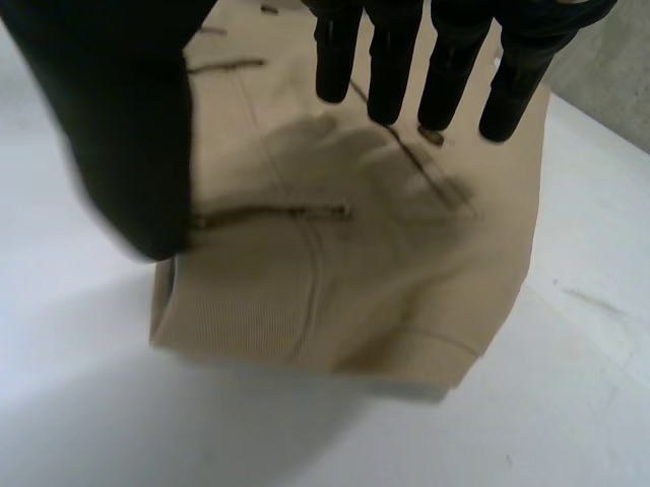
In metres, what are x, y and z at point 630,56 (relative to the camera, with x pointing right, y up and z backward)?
(0.447, 0.267, -0.574)

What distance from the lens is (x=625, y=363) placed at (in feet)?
0.650

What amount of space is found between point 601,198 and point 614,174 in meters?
0.107

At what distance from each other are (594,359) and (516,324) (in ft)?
0.139

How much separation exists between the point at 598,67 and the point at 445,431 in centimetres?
68.0

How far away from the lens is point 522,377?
0.556 feet

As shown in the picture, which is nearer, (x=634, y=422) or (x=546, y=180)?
(x=634, y=422)

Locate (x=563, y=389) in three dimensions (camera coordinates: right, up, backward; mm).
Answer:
(105, -65, -172)

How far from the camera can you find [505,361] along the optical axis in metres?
0.174

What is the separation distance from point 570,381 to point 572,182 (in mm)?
240

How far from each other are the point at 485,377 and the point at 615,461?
2.26 inches

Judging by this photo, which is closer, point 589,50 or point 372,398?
point 372,398

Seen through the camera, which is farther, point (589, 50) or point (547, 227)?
point (589, 50)

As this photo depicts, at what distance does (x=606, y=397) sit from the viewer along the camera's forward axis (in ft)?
0.581

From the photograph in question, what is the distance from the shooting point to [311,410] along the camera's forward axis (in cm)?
14.6

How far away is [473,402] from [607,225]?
0.240 meters

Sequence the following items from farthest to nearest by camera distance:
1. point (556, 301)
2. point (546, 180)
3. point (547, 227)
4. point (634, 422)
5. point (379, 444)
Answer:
point (546, 180)
point (547, 227)
point (556, 301)
point (634, 422)
point (379, 444)

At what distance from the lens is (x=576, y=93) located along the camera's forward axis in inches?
24.87

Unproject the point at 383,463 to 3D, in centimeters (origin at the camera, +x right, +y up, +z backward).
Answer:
(2.1, -7.7, -13.7)

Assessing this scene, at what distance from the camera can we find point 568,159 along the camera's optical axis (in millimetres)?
399

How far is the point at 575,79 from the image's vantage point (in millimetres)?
628

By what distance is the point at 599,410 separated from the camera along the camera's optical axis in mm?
171

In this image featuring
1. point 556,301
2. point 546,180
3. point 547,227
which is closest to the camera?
point 556,301
